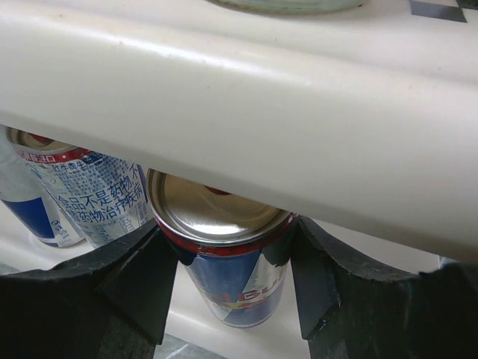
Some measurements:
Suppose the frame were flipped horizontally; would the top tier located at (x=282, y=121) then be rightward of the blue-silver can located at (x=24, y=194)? No
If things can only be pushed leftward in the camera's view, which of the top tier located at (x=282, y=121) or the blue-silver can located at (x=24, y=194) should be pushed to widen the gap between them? The blue-silver can
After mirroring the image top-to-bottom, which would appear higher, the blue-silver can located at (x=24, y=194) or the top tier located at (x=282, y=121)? The blue-silver can
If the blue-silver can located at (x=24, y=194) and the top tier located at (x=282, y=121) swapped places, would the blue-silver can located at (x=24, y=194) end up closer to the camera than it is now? Yes
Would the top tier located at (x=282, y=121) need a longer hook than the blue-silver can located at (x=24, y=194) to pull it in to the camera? No
